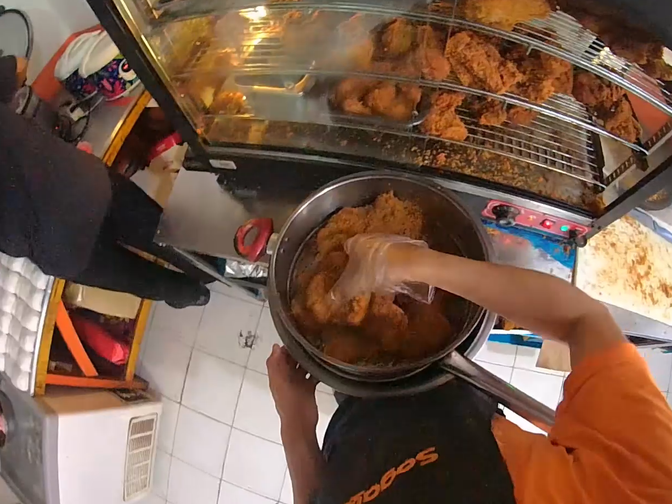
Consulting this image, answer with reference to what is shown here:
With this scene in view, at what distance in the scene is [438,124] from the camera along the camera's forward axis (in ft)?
1.747

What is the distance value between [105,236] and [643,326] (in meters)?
1.790

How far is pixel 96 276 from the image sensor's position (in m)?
1.134

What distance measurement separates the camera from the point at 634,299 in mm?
567

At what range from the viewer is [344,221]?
0.585 m

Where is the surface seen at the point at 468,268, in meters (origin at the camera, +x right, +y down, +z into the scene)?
(0.160, 0.019, 0.385)

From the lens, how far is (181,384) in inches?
59.49

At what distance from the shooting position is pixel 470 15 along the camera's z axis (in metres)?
0.298

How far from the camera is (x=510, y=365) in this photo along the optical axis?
1.379 metres

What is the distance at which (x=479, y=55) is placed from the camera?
1.231 ft

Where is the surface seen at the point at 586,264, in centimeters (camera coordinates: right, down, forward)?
(57.0, 1.8, 61.1)

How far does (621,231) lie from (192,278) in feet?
5.450

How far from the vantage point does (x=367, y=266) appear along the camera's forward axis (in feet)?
1.410

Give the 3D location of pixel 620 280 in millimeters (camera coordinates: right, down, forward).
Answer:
(682, 55, 592)

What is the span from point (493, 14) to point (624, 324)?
2.553ft
